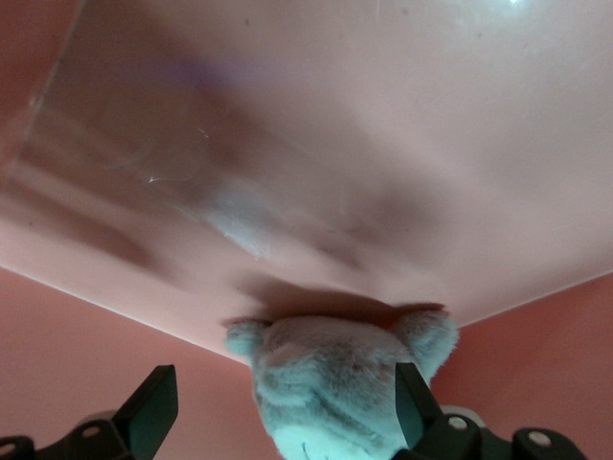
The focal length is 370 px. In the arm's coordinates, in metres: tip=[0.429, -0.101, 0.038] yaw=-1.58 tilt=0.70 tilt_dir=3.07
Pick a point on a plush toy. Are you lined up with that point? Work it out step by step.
Plush toy: at (324, 371)
Going straight down, the gripper lands at: (284, 366)
Gap right in the image ≈ 0.018 m
Gap up in the image ≈ 0.008 m
Image right, in the arm's axes = (cos(yaw), sin(yaw)) = (cos(-1.58), sin(-1.58)) = (-0.009, -1.000)
Image up, in the arm's axes = (-sin(yaw), cos(yaw)) = (1.000, -0.009)
Move = gap right × image right + gap up × image up = 0.018 × (-0.009, -1.000) + 0.008 × (1.000, -0.009) = (0.008, -0.018) m
Goal = tip + move = (0.429, -0.101) + (0.008, -0.018) = (0.437, -0.119) m
Distance to move = √(0.008² + (-0.018)²) = 0.01970 m
Lined up (within 0.02 m)? 0.01970 < 0.02, so yes
